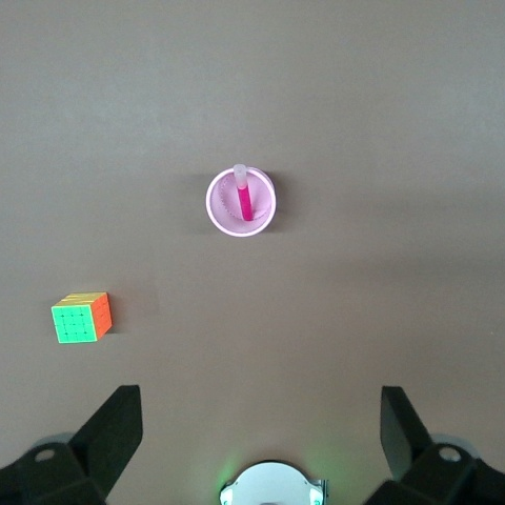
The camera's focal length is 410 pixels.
> Seen from my wrist camera, is the pink marker @ (x=244, y=196) above or below my line, and how far? A rough figure will do.
11 cm up
> Can you confirm the pink marker @ (x=244, y=196) lies to the right of the end effector?
No
> What forward distance along the gripper's axis separates the fingertips from the pink marker @ (x=244, y=196)? A rough figure will do.
Roughly 40 cm
